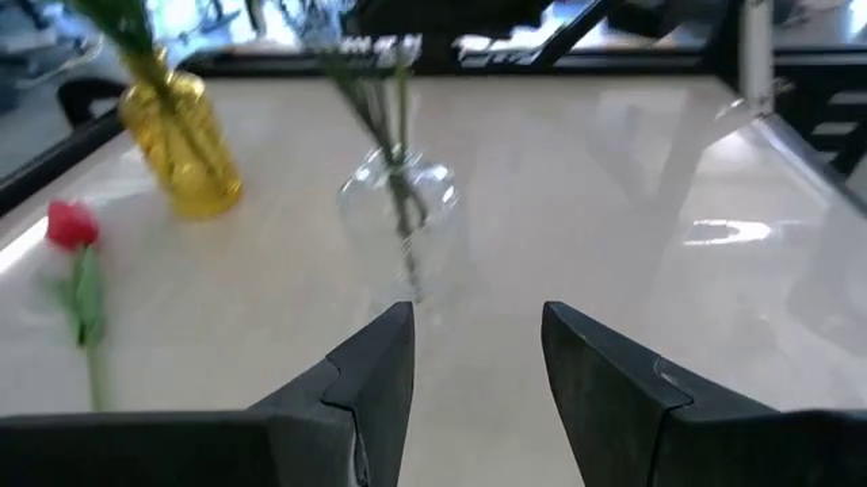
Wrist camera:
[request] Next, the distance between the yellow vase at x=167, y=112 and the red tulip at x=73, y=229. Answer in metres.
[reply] roughly 0.118m
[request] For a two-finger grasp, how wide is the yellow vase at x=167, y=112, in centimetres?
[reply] The yellow vase at x=167, y=112: about 5.9cm.
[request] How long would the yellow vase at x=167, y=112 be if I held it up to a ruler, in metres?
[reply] around 0.129m
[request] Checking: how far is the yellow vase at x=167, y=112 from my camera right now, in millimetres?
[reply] I'd say 324mm.
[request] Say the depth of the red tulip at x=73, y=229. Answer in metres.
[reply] Close to 0.335m.
